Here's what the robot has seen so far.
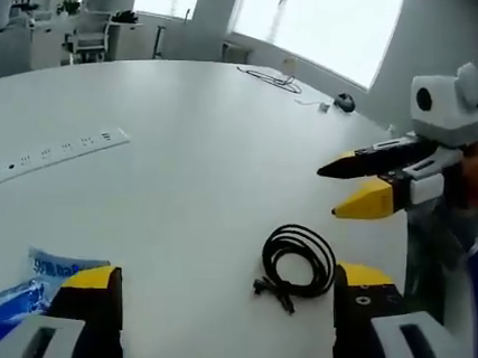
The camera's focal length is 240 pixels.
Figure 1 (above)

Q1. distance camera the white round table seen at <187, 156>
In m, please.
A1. Somewhere near 0.43 m.

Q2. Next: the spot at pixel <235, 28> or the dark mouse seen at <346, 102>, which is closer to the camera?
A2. The dark mouse seen at <346, 102>, I think.

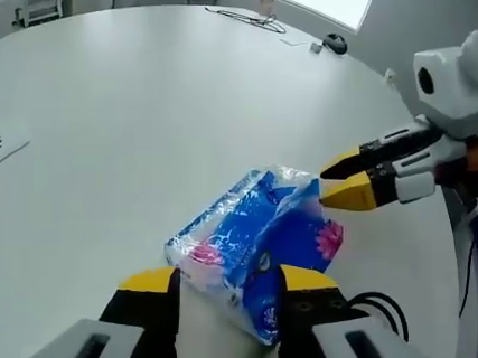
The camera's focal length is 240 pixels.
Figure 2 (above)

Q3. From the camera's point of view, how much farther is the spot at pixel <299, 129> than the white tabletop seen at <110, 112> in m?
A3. Something like 0.09 m.

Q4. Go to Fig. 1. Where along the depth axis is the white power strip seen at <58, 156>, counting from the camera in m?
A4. Around 0.31 m.

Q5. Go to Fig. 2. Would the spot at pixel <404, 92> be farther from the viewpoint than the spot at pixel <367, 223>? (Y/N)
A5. Y.

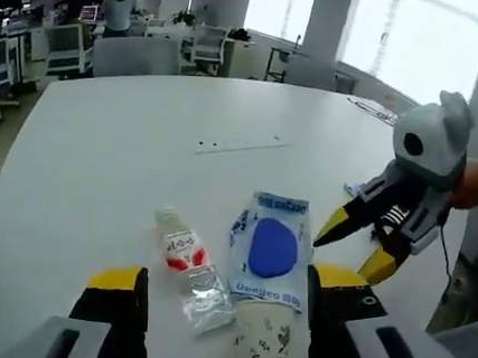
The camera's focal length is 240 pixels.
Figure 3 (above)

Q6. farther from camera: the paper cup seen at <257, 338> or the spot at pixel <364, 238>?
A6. It's the spot at pixel <364, 238>.

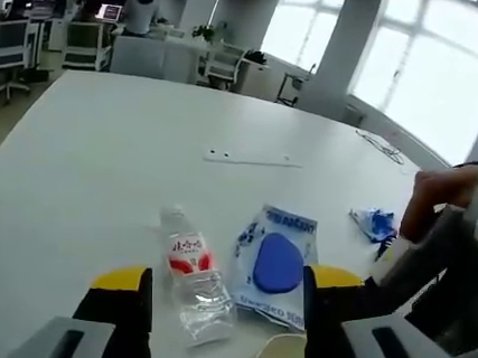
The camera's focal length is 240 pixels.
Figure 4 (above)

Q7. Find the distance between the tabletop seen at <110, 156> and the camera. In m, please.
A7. That's 0.39 m.

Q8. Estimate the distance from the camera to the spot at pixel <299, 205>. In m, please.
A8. Estimated at 0.48 m.

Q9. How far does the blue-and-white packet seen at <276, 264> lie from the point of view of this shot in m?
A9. Close to 0.32 m.

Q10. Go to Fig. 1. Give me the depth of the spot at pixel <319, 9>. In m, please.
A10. About 1.76 m.

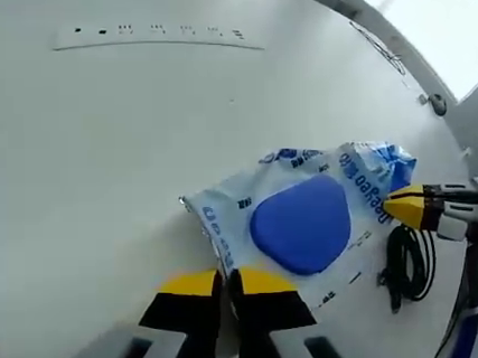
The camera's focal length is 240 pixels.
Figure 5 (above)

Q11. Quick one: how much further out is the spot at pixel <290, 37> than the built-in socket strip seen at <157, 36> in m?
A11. Estimated 0.16 m.

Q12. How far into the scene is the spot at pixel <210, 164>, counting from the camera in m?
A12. Estimated at 0.18 m.

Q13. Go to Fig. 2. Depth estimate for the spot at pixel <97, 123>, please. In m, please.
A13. It's about 0.22 m away.

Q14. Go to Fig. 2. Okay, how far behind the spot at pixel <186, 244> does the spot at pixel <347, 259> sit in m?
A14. Roughly 0.04 m farther from the camera.

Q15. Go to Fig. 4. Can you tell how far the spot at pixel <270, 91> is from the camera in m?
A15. Its depth is about 3.54 m.

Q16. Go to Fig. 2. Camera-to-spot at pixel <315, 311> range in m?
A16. Its depth is about 0.07 m.

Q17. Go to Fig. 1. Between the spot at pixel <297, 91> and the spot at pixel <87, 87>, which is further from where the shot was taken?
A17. It would be the spot at pixel <297, 91>.

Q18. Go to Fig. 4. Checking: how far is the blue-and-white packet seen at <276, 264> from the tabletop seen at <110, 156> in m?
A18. Approximately 0.34 m.

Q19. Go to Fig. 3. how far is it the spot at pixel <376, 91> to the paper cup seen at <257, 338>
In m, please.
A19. Just about 2.71 m.

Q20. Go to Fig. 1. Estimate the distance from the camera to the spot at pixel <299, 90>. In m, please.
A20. It's 1.35 m away.

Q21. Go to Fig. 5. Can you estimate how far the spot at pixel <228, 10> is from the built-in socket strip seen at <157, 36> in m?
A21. It comes to 0.20 m.

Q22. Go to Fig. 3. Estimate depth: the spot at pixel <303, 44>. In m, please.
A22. Roughly 2.86 m.

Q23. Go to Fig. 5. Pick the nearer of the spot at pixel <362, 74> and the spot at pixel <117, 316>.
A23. The spot at pixel <117, 316> is nearer the lens.

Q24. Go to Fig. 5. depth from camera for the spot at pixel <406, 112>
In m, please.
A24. 0.54 m.

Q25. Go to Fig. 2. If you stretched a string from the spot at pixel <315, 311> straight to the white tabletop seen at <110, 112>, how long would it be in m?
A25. I get 0.27 m.

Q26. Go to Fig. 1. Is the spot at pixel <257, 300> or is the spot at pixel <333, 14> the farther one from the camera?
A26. the spot at pixel <333, 14>

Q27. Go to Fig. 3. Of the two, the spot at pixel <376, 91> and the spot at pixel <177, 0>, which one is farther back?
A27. The spot at pixel <177, 0>, it's more distant.

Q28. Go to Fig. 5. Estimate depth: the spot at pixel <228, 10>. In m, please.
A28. Approximately 0.35 m.

